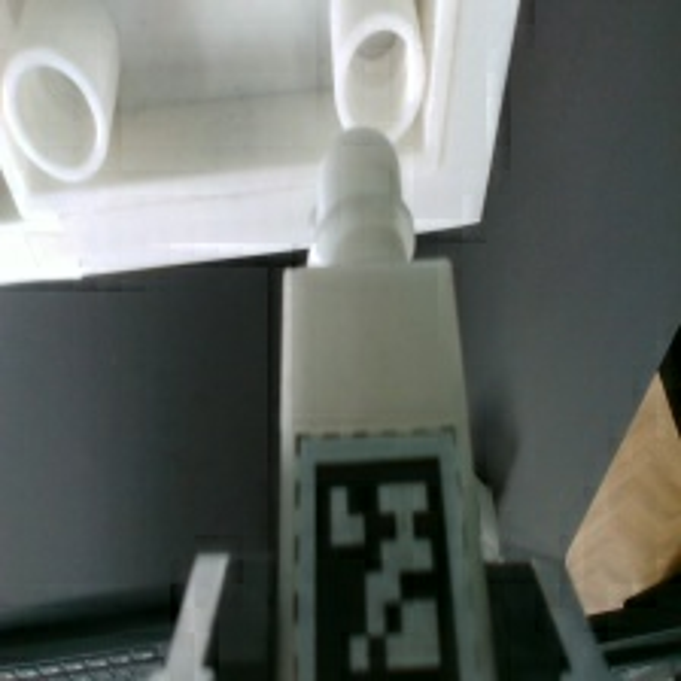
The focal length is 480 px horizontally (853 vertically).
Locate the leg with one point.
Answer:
(372, 396)

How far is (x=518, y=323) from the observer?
0.977 feet

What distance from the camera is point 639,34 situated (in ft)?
0.69

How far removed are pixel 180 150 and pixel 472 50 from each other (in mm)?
113

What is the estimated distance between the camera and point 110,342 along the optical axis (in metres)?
0.27

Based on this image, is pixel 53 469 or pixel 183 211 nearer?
pixel 183 211

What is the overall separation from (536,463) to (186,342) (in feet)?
0.90

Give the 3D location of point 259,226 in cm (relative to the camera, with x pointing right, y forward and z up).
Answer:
(-3.5, 19.7, 2.5)

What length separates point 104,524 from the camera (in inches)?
14.49

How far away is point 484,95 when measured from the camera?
177 mm

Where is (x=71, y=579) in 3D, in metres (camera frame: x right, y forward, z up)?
(-0.231, 0.407, -0.116)

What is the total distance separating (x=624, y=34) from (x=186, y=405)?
0.859ft

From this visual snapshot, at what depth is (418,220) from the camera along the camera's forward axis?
0.668ft

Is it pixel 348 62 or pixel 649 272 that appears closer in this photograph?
pixel 348 62

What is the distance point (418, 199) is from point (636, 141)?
0.12 m

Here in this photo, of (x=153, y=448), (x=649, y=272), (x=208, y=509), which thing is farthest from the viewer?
(x=208, y=509)

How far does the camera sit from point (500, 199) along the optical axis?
247 millimetres

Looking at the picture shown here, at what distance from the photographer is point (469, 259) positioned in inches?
10.50
